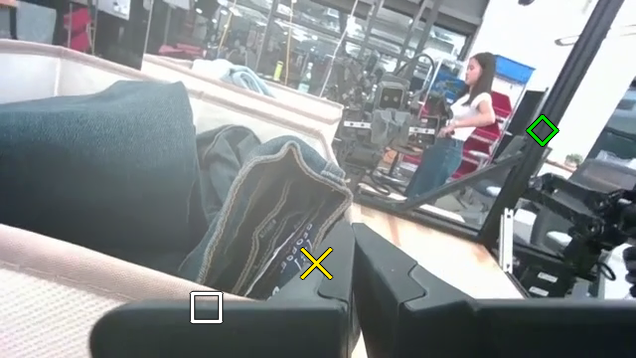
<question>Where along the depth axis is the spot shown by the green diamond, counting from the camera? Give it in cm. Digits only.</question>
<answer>69.3</answer>
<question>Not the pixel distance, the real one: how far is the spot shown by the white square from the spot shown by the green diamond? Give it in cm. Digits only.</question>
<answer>83.2</answer>
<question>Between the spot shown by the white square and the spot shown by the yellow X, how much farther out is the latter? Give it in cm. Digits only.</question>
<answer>3.9</answer>
